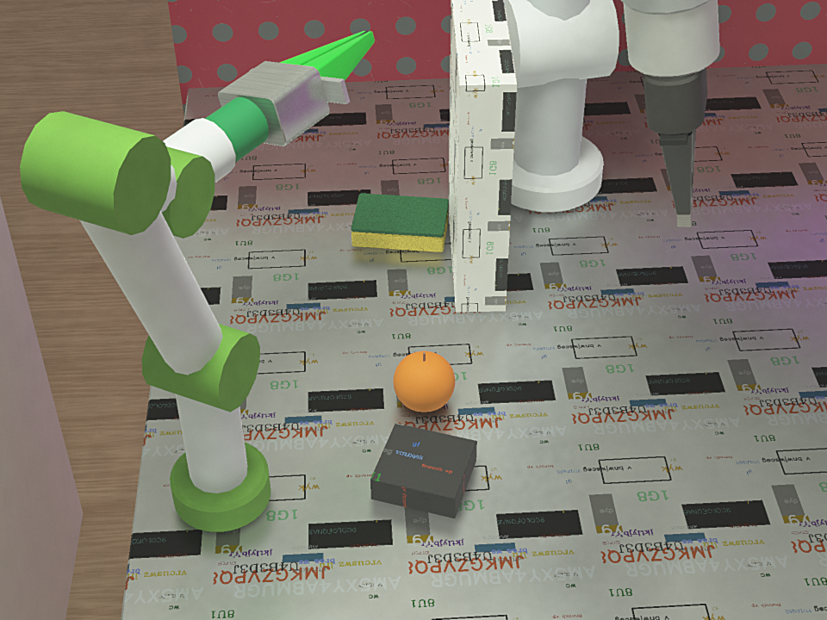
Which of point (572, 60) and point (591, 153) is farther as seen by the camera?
point (591, 153)

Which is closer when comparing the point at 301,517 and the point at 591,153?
the point at 301,517

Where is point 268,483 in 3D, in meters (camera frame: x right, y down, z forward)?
(-0.132, 0.158, 1.211)

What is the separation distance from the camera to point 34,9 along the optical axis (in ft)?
12.250

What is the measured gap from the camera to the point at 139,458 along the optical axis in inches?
96.13

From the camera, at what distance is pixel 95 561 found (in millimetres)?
2264

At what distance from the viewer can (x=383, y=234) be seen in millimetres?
1494

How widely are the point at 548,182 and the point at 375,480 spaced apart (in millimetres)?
493

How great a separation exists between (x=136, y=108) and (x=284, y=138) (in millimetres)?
2302

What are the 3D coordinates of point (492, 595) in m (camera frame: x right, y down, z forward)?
(0.068, 0.246, 1.144)

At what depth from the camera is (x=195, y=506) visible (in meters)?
1.179

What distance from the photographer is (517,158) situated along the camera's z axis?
1566mm

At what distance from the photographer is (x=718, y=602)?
113.7 cm

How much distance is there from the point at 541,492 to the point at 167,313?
415 mm

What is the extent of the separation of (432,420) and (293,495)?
162 mm

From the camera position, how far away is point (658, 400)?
1.321 metres

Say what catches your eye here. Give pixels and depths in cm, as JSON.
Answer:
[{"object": "sponge", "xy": [400, 222], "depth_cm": 149.9}]

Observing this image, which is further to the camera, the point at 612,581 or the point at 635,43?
the point at 612,581
